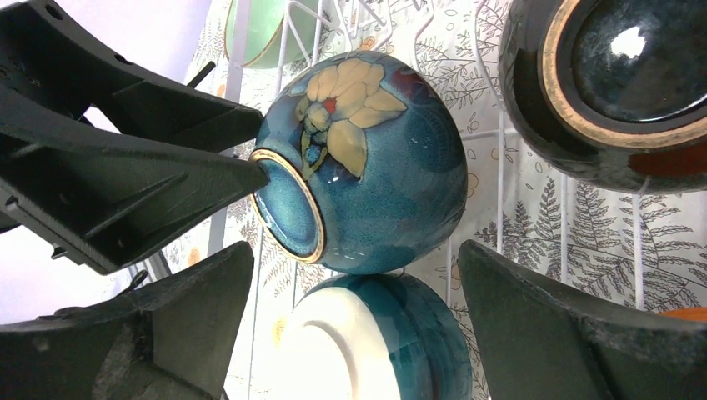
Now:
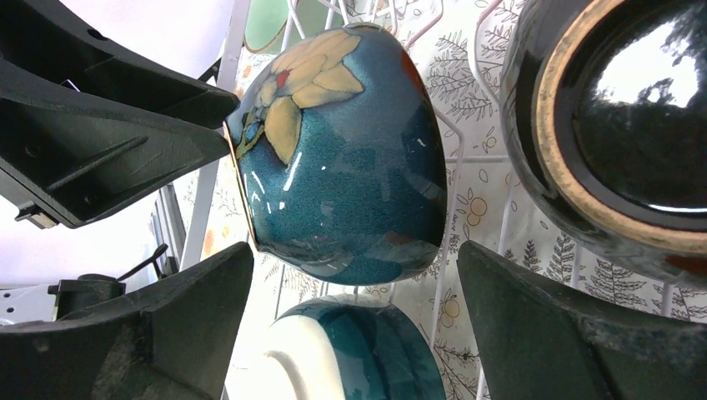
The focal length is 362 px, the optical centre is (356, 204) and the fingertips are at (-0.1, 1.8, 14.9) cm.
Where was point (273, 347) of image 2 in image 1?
[308, 318]
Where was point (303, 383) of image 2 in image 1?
[344, 340]
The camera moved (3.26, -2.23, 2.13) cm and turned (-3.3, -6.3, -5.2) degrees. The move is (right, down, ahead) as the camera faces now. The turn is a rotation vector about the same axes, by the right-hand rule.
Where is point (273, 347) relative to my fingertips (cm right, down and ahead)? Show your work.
Match in image 1: (308, 318)
Lens distortion: small
With the camera's turn undone = (308, 318) rotated by (3.3, 6.3, 5.2) degrees = (340, 292)
Shift in x = 340 - 273 = 67 px
Pixels from centre = 340 - 356 = -16 px
Depth = (focal length * move right - pixels from centre * move ahead) / shift = (362 * 3.26 - (-16) * 2.13) / 67 = (1180.12 - (-34.08)) / 67 = 1214.2 / 67 = 18.1 cm
Right of the camera = (x - centre x) * depth / focal length = (273 - 356) * 18.1 / 362 = -4.2 cm
Down from the camera = (y - centre y) * depth / focal length = (347 - 204) * 18.1 / 362 = 7.2 cm
From the fingertips = (right, down, depth) - fingertips = (-4.2, 7.2, 18.1) - (-0.1, 1.8, 14.9) = (-4.1, 5.4, 3.2) cm
Is that point where the fingertips would close? no
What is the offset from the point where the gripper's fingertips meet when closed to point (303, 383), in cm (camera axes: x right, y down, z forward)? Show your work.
Match in image 1: (344, 340)
Lens distortion: small
With the camera's turn undone = (344, 340) rotated by (3.3, 6.3, 5.2) degrees = (373, 317)
Shift in x = 373 - 303 = 70 px
Pixels from centre = 373 - 356 = 17 px
Depth = (focal length * move right - pixels from centre * move ahead) / shift = (362 * 3.26 - 17 * 2.13) / 70 = (1180.12 - 36.21) / 70 = 1143.91 / 70 = 16.3 cm
Right of the camera = (x - centre x) * depth / focal length = (303 - 356) * 16.3 / 362 = -2.4 cm
Down from the camera = (y - centre y) * depth / focal length = (383 - 204) * 16.3 / 362 = 8.1 cm
From the fingertips = (right, down, depth) - fingertips = (-2.4, 8.1, 16.3) - (-0.1, 1.8, 14.9) = (-2.3, 6.3, 1.4) cm
Is that point where the fingertips would close? no
